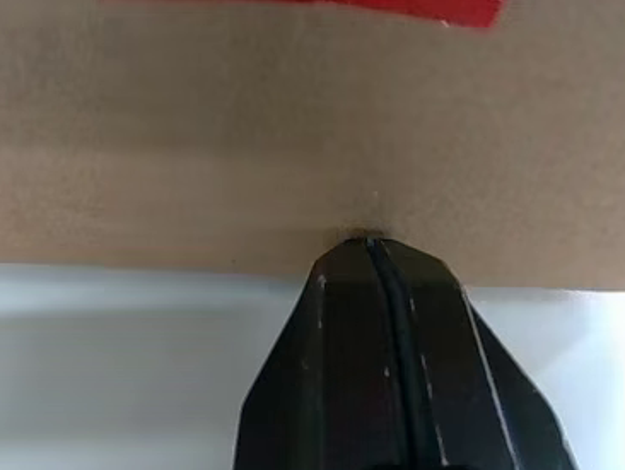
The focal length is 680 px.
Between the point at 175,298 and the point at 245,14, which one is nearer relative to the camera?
the point at 245,14

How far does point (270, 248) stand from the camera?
0.092 meters

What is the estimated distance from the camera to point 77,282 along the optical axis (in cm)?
9.9

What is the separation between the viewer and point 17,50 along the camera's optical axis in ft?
0.217

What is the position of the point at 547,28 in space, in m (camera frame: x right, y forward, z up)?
(0.023, 0.065, 0.020)

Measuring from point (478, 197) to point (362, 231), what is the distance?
0.016m

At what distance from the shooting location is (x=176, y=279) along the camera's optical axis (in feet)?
0.332

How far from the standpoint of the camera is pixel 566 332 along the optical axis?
0.352ft

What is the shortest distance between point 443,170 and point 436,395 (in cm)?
2.9

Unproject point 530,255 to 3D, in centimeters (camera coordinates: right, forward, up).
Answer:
(3.1, 9.5, -0.3)

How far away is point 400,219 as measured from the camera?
88mm

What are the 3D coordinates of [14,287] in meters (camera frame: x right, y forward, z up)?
(-0.043, 0.098, -0.008)

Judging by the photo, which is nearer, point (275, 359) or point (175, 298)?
point (275, 359)

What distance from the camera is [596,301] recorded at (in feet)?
0.365

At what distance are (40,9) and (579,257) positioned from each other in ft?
0.248

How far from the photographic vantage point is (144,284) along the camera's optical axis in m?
0.100

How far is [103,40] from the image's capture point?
6.5cm

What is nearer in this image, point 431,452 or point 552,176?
point 431,452

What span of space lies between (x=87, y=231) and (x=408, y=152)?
4.3 centimetres

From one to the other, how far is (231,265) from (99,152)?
27mm
